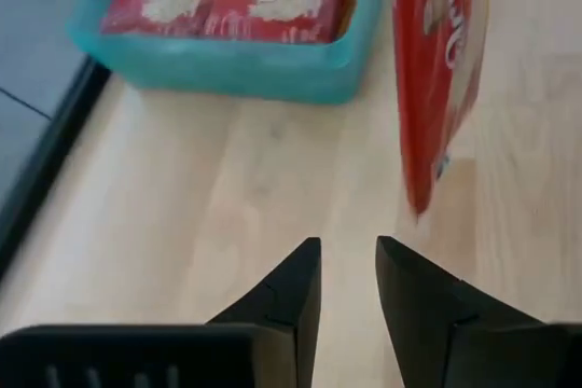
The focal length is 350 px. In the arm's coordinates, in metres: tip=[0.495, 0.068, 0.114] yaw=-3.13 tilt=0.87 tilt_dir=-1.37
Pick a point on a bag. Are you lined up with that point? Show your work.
Bag: at (433, 98)
Going straight down, the gripper lands at: (377, 317)
Offset right in the picture ≈ 0.035 m
Offset up in the picture ≈ 0.060 m
Picture right, in the arm's axes = (cos(yaw), sin(yaw)) = (cos(-3.13), sin(-3.13)) = (-1.000, -0.012)
Picture up, in the arm's axes = (-sin(yaw), cos(yaw)) = (0.012, -1.000)
Move = offset right × picture right + offset up × picture up = 0.035 × (-1.000, -0.012) + 0.060 × (0.012, -1.000) = (-0.034, -0.060) m
Target = tip + move = (0.495, 0.068) + (-0.034, -0.060) = (0.461, 0.008) m
Length of the move = √((-0.034)² + (-0.060)²) = 0.069 m
Lined up (within 0.02 m)? 0.069 ≥ 0.02, so no
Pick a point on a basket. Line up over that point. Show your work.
Basket: at (230, 65)
Going straight down, the gripper lands at: (377, 317)
Offset right in the picture ≈ -0.091 m
Offset up in the picture ≈ 0.176 m
Picture right, in the arm's axes = (cos(yaw), sin(yaw)) = (cos(-3.13), sin(-3.13)) = (-1.000, -0.012)
Picture up, in the arm's axes = (-sin(yaw), cos(yaw)) = (0.012, -1.000)
Move = offset right × picture right + offset up × picture up = -0.091 × (-1.000, -0.012) + 0.176 × (0.012, -1.000) = (0.093, -0.175) m
Target = tip + move = (0.495, 0.068) + (0.093, -0.175) = (0.588, -0.107) m
Length of the move = √(0.093² + (-0.175)²) = 0.198 m
Lined up already (within 0.02 m)? 0.198 ≥ 0.02, so no
